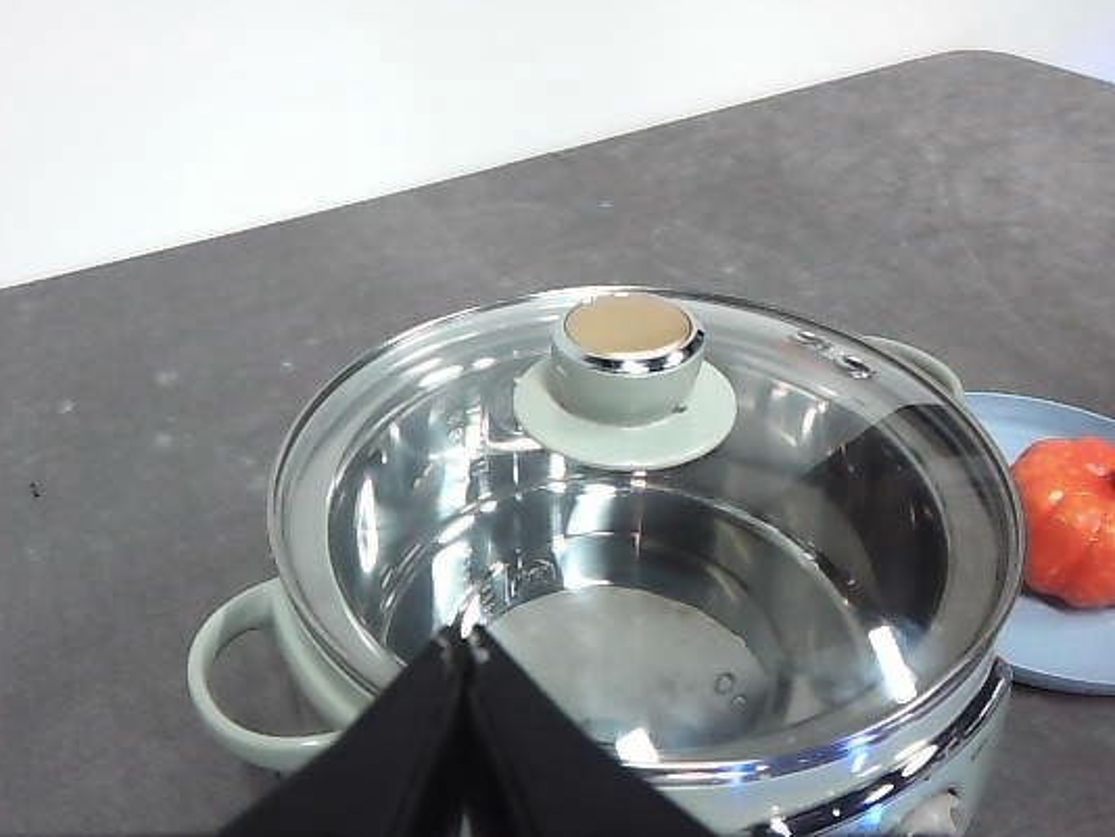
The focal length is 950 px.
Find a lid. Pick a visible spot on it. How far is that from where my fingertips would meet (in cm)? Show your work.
Where the fingertips would meet: pixel (462, 656), depth ≈ 13.3 cm
Lid: pixel (765, 589), depth ≈ 36.5 cm
Ahead = object depth − fingertip depth = 36.5 − 13.3 = 23.2 cm
Right of the fingertips ≈ 11.6 cm
Down from the fingertips ≈ 2.1 cm
Total distance = √(ahead² + right² + down²) = √(23.2² + 11.6² + 2.1²) = 26.0 cm
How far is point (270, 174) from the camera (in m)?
0.78
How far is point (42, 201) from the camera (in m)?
0.72
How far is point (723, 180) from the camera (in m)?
0.81
